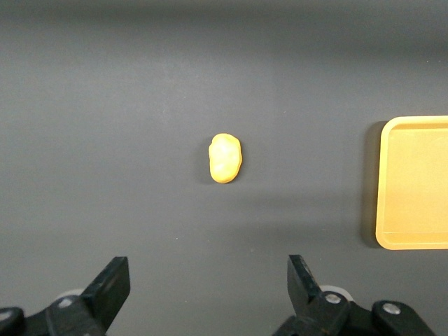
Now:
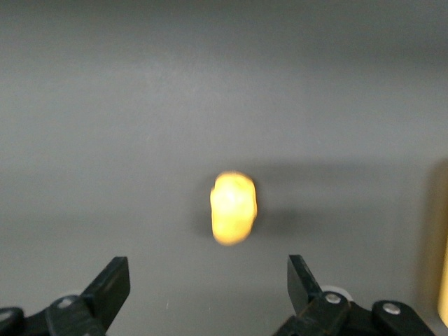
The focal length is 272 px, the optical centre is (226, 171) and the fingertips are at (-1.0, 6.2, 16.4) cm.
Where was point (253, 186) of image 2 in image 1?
[239, 142]
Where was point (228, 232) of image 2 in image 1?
[222, 172]
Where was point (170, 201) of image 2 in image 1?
[179, 156]
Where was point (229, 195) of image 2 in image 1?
[222, 147]
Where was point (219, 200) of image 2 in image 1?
[215, 150]
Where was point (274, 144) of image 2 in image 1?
[253, 114]
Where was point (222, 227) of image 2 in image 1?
[217, 169]
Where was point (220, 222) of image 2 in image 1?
[216, 166]
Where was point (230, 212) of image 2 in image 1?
[224, 159]
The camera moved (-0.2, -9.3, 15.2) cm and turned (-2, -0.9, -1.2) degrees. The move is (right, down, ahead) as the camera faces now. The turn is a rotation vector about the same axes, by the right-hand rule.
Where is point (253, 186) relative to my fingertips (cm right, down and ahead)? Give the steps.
Same point in image 1: (239, 142)
Lens distortion: small
Without the rotation = (239, 142) rotated by (2, 0.9, 1.2) degrees = (244, 133)
Parallax in y = 133 − 186 = -53 px
Pixels from centre = 133 − 171 = -38 px
Depth = (focal length × move down − pixels from centre × move ahead) / parallax = (272 × (-9.3) − (-38) × 15.2) / (-53) = (-2529.6 − (-577.6)) / (-53) = -1952 / (-53) = 36.8 cm
Right of the camera = (x − centre x) × depth / focal length = (253 − 226) × 36.8 / 272 = 3.7 cm
Down from the camera = (y − centre y) × depth / focal length = (186 − 171) × 36.8 / 272 = 2.0 cm
From the fingertips = (right, down, depth) − fingertips = (3.7, 2.0, 36.8) − (-1.0, 6.2, 16.4) = (4.7, -4.2, 20.4) cm
Is that point where the fingertips would close? no
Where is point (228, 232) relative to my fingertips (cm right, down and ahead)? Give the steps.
Same point in image 1: (222, 172)
Lens distortion: small
Without the rotation = (222, 172) rotated by (2, 0.9, 1.2) degrees = (226, 162)
Parallax in y = 162 − 232 = -70 px
Pixels from centre = 162 − 171 = -9 px
Depth = (focal length × move down − pixels from centre × move ahead) / parallax = (272 × (-9.3) − (-9) × 15.2) / (-70) = (-2529.6 − (-136.8)) / (-70) = -2392.8 / (-70) = 34.2 cm
Right of the camera = (x − centre x) × depth / focal length = (228 − 226) × 34.2 / 272 = 0.3 cm
Down from the camera = (y − centre y) × depth / focal length = (232 − 171) × 34.2 / 272 = 7.7 cm
From the fingertips = (right, down, depth) − fingertips = (0.3, 7.7, 34.2) − (-1.0, 6.2, 16.4) = (1.3, 1.5, 17.8) cm
Is that point where the fingertips would close? no
